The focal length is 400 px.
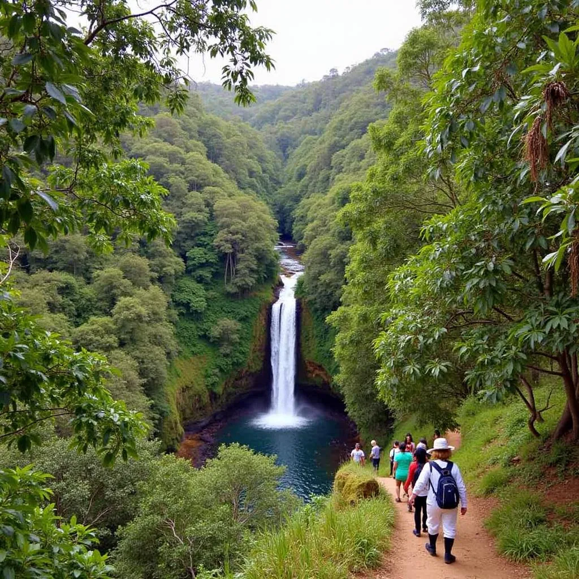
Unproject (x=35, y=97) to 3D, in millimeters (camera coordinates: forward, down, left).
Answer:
(3762, -1819, 2403)

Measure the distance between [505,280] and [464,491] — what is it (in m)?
2.58

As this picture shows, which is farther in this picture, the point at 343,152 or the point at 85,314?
the point at 343,152

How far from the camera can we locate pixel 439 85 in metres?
4.54

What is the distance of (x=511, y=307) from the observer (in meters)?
5.55

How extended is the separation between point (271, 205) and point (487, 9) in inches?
2001

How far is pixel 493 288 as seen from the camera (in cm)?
419

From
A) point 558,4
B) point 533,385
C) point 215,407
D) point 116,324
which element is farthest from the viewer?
point 215,407

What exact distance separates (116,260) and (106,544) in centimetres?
1648

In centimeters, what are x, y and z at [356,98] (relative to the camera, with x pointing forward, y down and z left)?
(5616, -2700, -948)

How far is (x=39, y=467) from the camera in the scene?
34.9ft

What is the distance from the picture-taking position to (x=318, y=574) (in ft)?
12.1

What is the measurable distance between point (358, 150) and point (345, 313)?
1332 inches

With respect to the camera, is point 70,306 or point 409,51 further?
point 70,306

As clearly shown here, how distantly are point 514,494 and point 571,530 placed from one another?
149 centimetres

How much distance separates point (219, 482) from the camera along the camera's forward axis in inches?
425

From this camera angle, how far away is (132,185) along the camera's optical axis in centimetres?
455

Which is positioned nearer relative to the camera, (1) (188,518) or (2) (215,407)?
(1) (188,518)

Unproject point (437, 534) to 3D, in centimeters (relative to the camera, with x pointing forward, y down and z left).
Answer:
(474, 293, -176)

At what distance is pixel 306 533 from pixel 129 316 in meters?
17.0

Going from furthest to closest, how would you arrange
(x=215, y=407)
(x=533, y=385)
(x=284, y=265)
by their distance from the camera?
(x=284, y=265)
(x=215, y=407)
(x=533, y=385)

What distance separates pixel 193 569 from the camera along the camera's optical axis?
28.5ft

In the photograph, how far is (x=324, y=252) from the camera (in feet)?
96.3
